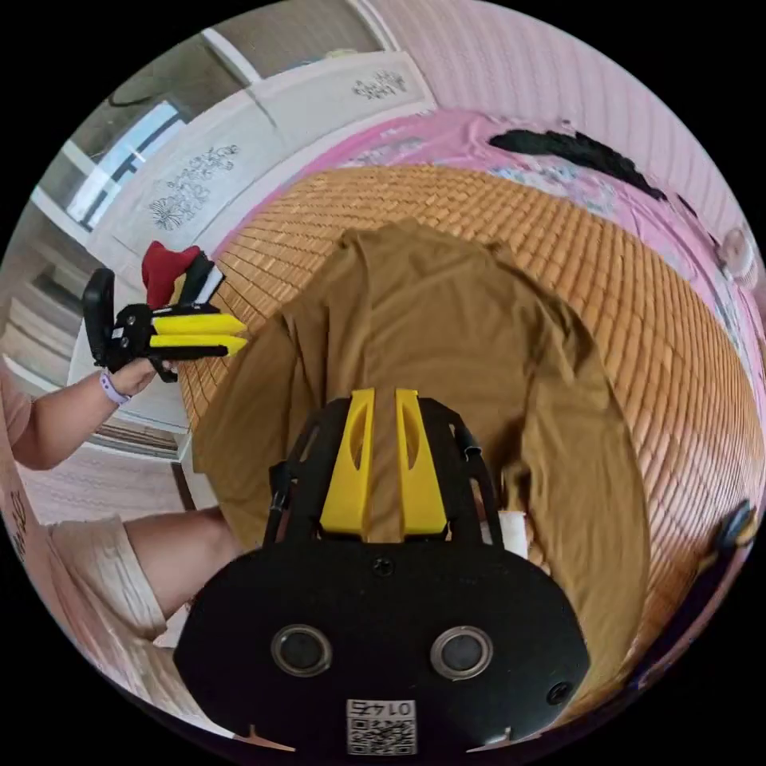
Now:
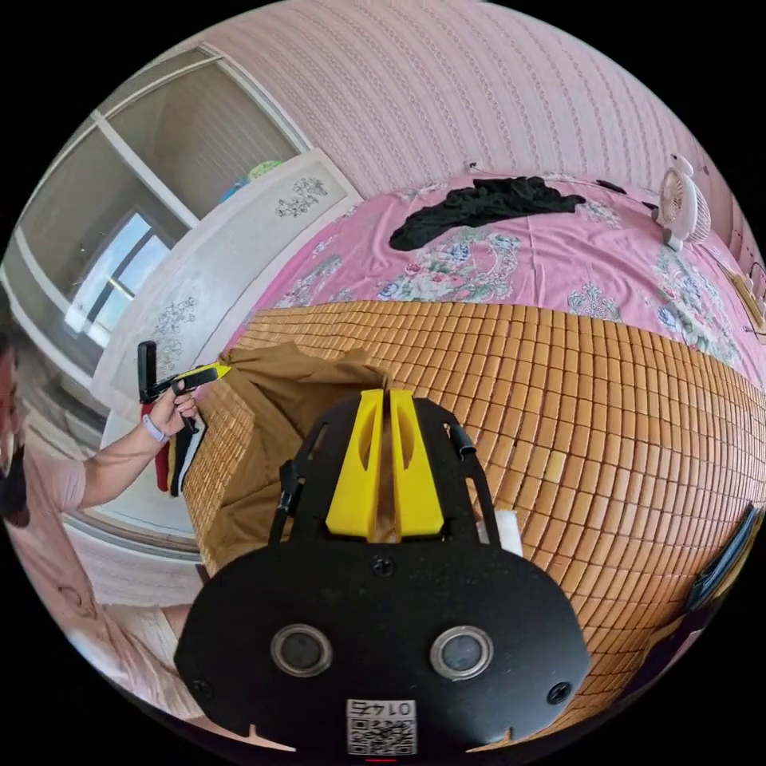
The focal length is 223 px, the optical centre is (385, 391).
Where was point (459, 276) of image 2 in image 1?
[572, 189]
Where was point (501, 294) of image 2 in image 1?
[611, 218]
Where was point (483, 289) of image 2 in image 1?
[596, 207]
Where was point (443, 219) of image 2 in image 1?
[548, 144]
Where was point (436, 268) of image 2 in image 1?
[547, 175]
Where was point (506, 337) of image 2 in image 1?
[621, 246]
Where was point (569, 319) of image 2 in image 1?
[662, 262]
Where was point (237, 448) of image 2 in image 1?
[274, 286]
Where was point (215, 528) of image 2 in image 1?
[220, 387]
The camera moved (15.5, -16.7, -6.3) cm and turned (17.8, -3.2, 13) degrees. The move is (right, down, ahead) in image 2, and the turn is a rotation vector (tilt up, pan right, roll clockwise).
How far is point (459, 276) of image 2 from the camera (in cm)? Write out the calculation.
Match in image 1: (572, 189)
Lens distortion: too large to triangulate
Depth by eye ≈ 40.7 cm
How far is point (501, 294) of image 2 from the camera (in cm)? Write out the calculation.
Match in image 1: (611, 218)
Lens distortion: too large to triangulate
Depth by eye ≈ 33.9 cm
